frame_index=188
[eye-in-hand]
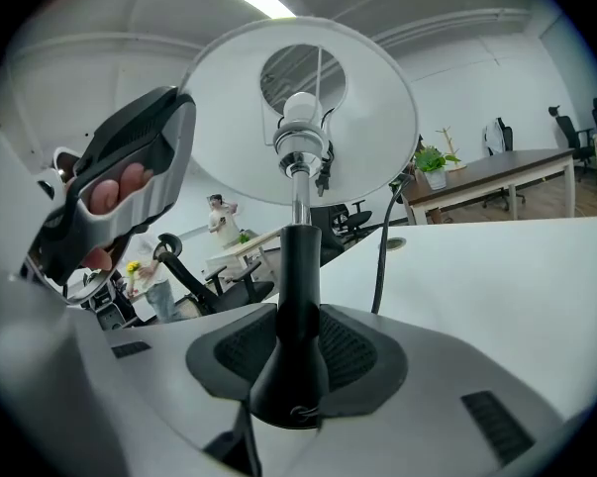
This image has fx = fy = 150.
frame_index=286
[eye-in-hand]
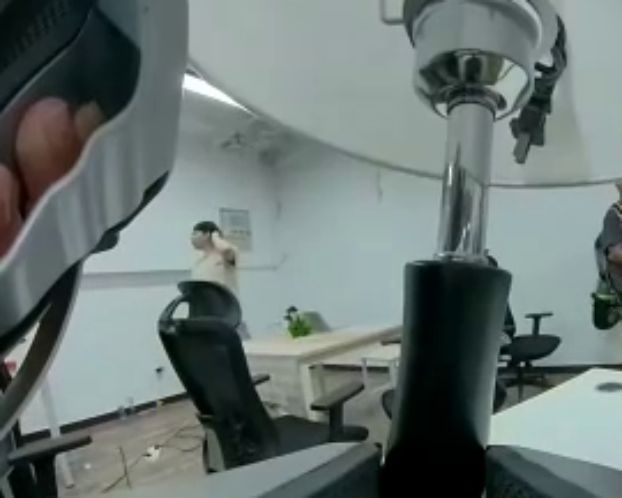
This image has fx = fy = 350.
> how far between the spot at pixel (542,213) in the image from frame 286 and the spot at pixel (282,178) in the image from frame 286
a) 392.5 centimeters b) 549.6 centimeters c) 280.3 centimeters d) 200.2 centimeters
a)
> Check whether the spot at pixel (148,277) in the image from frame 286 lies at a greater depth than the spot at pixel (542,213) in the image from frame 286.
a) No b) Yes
b)
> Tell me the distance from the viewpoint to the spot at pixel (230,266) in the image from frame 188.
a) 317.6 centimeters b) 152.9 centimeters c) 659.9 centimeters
b)
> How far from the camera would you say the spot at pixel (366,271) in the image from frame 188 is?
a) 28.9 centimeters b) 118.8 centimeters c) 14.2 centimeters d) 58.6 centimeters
a)
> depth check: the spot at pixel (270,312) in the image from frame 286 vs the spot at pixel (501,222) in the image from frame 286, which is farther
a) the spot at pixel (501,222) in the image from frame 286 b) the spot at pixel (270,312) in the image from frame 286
b)
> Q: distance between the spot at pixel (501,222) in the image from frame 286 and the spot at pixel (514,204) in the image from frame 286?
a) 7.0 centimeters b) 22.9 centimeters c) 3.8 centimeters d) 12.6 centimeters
b)
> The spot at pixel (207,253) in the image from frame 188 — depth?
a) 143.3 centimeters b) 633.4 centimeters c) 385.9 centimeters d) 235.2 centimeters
c)
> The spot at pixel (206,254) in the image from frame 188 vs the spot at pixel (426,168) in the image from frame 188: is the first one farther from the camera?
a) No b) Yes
b)
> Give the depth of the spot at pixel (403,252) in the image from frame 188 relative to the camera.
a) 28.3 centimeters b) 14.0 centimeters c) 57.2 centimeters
a)
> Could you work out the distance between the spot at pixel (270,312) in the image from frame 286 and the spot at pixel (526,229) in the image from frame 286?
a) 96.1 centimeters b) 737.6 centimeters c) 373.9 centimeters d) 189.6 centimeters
c)
